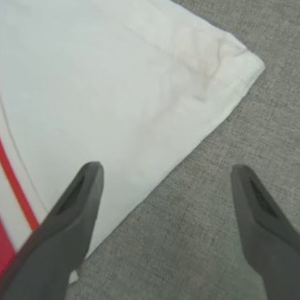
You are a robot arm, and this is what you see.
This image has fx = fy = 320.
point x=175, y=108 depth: 14 cm.
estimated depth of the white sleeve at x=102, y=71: 15 cm.
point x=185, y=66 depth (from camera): 14 cm.
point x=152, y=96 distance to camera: 14 cm.
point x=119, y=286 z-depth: 14 cm.
